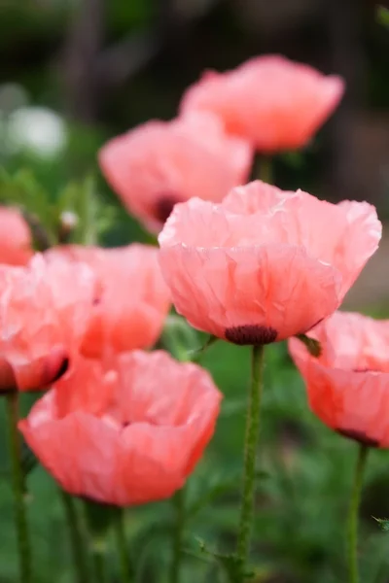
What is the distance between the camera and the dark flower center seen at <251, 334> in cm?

60.9 cm

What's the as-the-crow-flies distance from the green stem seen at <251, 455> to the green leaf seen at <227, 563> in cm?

5.5 cm

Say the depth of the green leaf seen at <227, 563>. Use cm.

63.9 cm

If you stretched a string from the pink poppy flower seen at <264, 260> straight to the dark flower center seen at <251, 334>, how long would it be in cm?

4.1 cm

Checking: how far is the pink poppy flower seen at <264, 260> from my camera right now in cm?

58.8 cm

